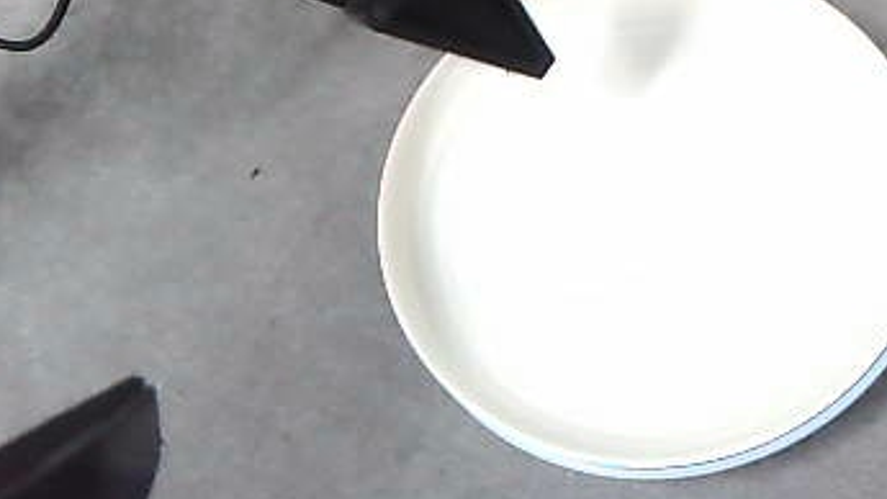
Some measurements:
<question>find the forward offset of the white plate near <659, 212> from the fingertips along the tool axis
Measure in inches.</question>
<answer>11.8 in</answer>
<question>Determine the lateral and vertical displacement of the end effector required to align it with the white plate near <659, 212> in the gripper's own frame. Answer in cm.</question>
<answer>Right: 2.9 cm, then down: 11.6 cm</answer>
